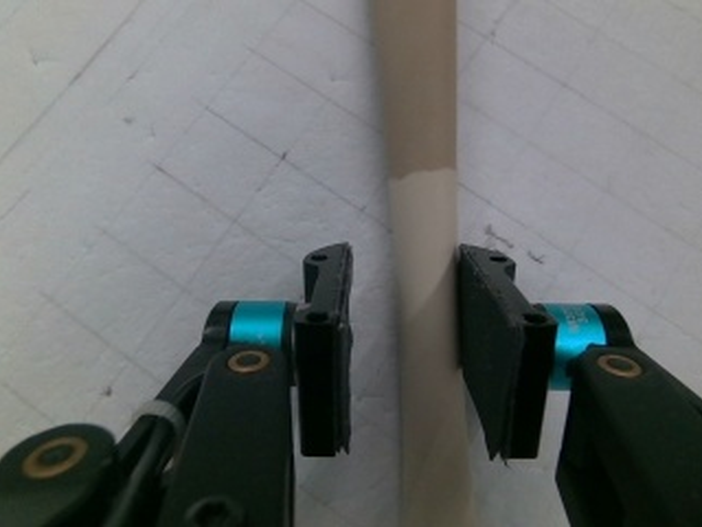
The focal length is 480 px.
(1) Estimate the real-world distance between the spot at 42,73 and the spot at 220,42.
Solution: ~4.6 cm
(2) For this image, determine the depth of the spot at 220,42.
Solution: ~12.4 cm
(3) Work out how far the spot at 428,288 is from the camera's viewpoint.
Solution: ~9.2 cm
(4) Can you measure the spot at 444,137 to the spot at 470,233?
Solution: ~2.4 cm
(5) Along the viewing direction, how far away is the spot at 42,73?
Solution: ~12.2 cm
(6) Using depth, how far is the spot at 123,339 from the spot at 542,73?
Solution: ~12.3 cm
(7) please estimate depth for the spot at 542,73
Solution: ~12.4 cm
